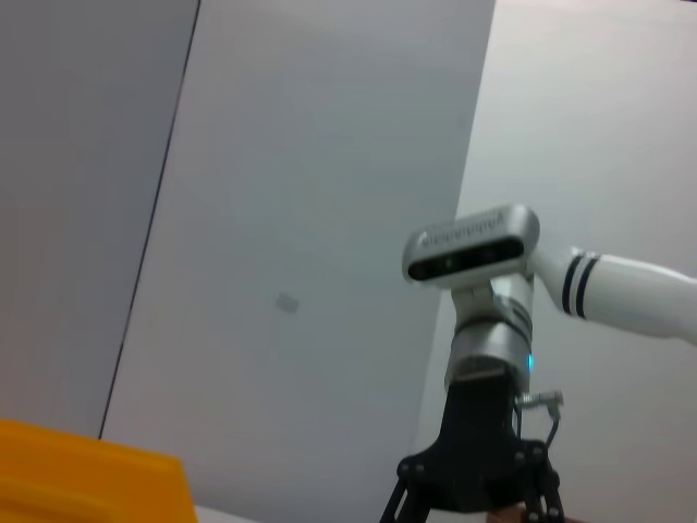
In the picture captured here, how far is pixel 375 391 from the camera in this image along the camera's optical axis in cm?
87.3

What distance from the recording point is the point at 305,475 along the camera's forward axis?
86.2 cm

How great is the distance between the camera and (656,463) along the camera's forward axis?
222.8cm

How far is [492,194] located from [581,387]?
71.4 centimetres

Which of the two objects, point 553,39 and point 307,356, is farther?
point 553,39

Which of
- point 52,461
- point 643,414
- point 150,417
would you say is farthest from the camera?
point 643,414

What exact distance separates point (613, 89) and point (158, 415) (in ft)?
6.620

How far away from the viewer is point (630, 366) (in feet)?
7.328

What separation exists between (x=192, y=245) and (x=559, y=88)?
1.797 m

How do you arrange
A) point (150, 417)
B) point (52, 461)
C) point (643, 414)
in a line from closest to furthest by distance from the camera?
point (52, 461)
point (150, 417)
point (643, 414)

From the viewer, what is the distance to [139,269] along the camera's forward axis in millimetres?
881

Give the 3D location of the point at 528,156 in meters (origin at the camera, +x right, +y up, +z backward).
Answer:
(0.643, 0.373, -2.287)

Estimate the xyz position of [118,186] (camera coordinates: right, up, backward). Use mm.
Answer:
(-266, 93, -797)

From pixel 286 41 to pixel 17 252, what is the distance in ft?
1.516

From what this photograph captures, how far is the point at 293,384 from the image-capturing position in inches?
34.32

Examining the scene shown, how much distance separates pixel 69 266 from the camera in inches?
28.70

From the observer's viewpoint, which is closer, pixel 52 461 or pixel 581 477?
pixel 52 461

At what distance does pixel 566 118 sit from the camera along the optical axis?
7.520 feet

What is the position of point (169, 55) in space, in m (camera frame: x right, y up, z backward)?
(-0.221, 0.270, -0.860)

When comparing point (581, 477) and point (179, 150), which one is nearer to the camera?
point (179, 150)

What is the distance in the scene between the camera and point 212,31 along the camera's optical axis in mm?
910

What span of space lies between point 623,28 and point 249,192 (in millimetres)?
2064

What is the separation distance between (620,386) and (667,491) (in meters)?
0.382
